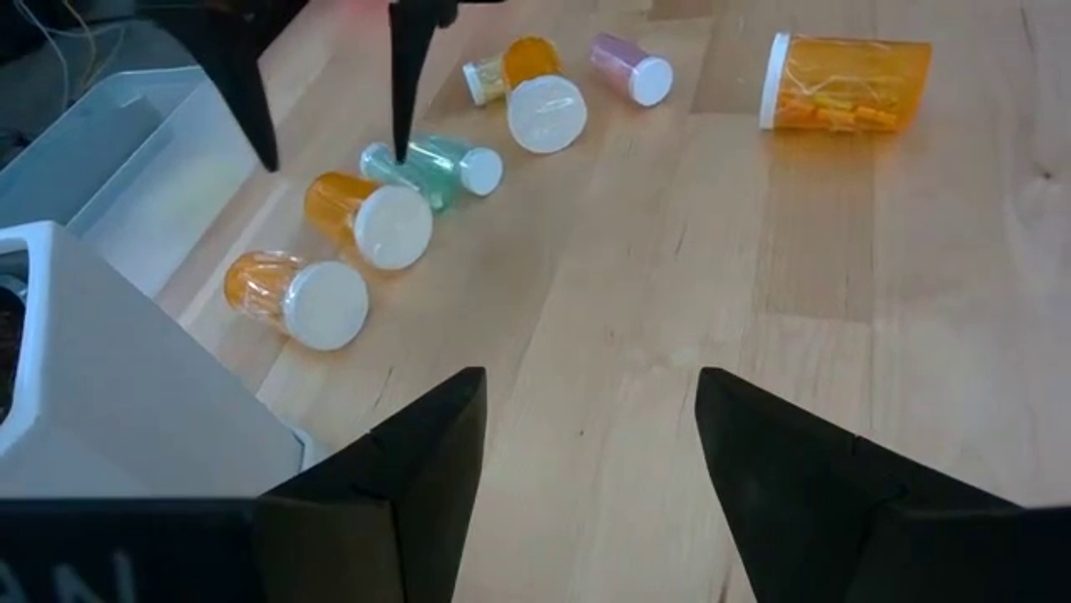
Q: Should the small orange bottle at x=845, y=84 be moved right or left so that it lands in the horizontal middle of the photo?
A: Left
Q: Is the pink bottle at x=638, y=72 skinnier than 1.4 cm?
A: No
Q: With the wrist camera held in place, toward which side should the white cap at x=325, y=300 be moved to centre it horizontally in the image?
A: Right
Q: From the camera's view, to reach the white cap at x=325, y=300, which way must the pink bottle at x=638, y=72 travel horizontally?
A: Left
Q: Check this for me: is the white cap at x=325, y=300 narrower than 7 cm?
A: Yes
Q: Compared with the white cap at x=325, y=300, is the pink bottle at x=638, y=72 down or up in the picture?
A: Up
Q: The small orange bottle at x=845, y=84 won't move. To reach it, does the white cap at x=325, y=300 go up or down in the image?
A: Up
